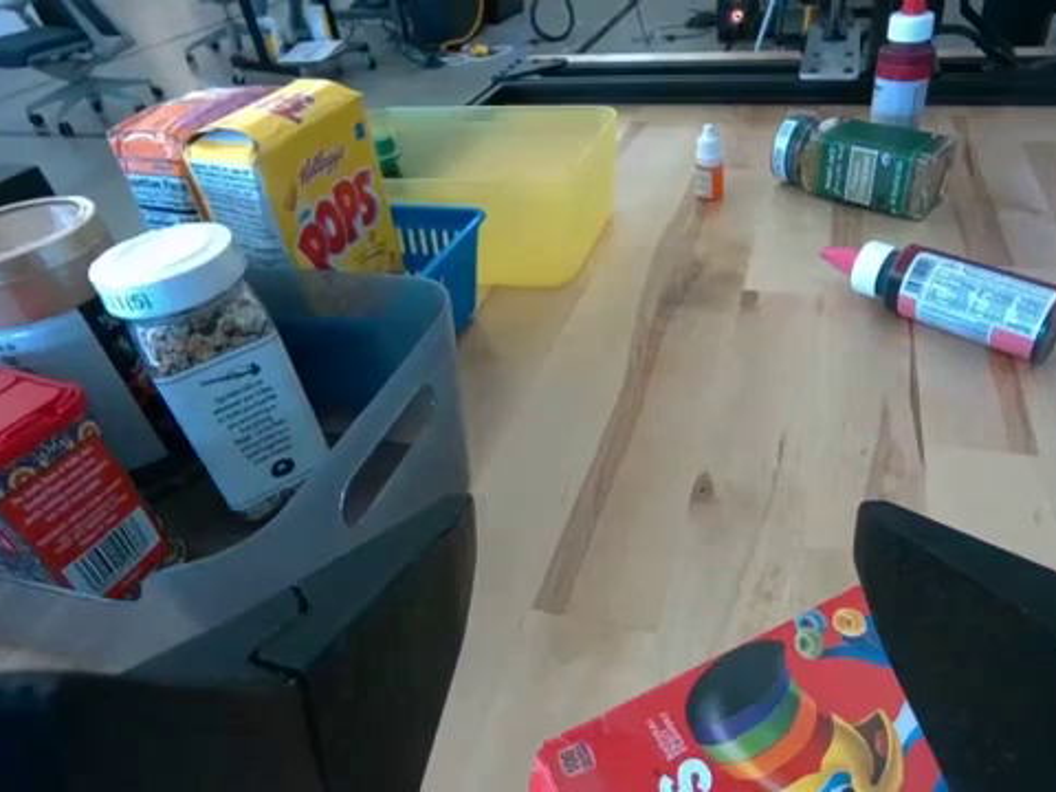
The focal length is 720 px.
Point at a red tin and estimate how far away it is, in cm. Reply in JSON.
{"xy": [25, 476], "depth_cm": 20.8}
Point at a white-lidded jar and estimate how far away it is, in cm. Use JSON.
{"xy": [212, 377], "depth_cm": 24.0}
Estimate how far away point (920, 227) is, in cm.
43.5
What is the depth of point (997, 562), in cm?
8.2
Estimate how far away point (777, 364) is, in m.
0.342
